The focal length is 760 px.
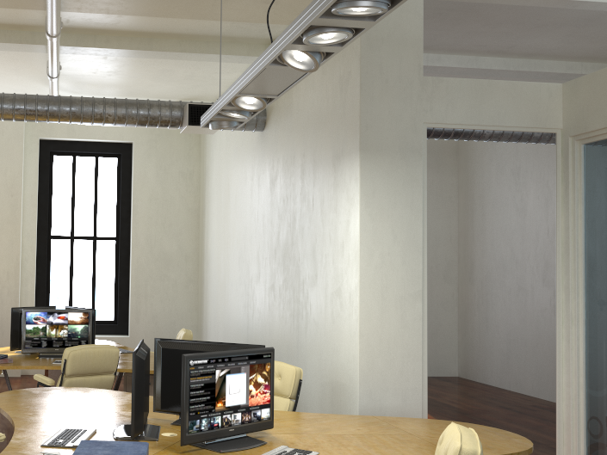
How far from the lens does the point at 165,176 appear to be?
12849 millimetres

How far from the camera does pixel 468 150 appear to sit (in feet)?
46.6

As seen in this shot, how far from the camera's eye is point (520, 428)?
961cm

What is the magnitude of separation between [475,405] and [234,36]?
607 centimetres

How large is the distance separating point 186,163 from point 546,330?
6089mm

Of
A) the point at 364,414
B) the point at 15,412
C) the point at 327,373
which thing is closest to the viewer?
the point at 15,412

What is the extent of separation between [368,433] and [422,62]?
3.16m

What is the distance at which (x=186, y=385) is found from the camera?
166 inches

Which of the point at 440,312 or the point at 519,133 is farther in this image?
the point at 440,312

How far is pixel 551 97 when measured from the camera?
7020 millimetres

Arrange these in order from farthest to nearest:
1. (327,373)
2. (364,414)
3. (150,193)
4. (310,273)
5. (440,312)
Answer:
(440,312) → (150,193) → (310,273) → (327,373) → (364,414)

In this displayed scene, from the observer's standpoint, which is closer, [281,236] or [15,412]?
[15,412]

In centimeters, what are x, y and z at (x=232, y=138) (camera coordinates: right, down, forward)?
(-99, -125, 1077)

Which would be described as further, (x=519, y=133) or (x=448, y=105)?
(x=519, y=133)

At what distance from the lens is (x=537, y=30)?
8959mm

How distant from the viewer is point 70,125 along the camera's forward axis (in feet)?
40.6

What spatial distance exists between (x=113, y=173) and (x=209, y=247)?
927cm

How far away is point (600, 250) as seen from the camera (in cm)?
668

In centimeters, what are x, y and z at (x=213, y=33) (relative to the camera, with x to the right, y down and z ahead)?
(-101, -218, 856)

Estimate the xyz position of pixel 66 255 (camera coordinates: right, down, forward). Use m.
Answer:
(-6.23, 0.73, 19.55)

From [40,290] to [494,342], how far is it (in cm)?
749

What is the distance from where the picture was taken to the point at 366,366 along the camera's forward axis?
251 inches

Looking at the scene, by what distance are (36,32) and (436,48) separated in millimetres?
4662
